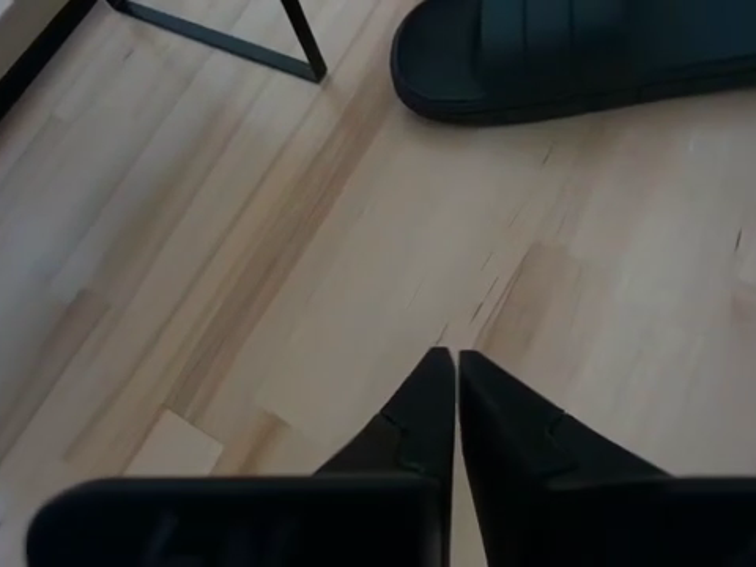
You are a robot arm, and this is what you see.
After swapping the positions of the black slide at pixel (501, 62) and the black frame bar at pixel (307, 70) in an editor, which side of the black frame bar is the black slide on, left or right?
left

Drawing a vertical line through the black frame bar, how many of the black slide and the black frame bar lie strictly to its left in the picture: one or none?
none

